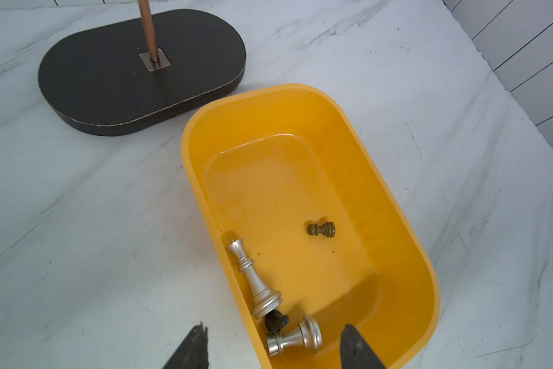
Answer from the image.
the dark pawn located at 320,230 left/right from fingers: Right by 6 cm
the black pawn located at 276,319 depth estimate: 21 cm
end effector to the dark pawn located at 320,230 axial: 15 cm
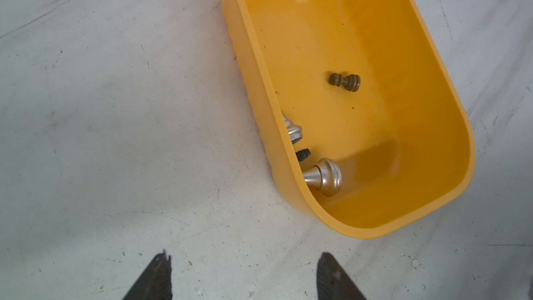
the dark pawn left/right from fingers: Right by 10 cm
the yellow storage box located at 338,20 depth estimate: 28 cm
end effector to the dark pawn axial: 18 cm
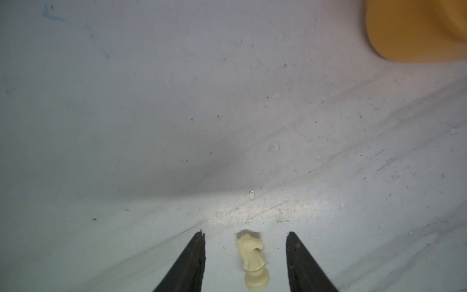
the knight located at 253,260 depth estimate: 16 cm
